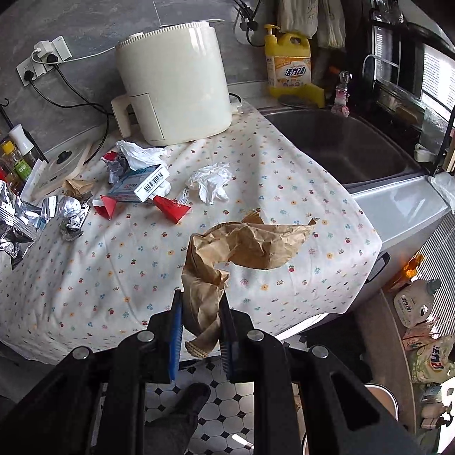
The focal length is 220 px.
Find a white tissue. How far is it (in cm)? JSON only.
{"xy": [210, 179], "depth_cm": 30.2}
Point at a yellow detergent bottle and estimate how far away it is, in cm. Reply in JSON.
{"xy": [295, 67], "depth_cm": 41.2}
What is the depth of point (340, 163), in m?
0.50
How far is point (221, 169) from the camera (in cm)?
32.8
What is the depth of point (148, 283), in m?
0.25
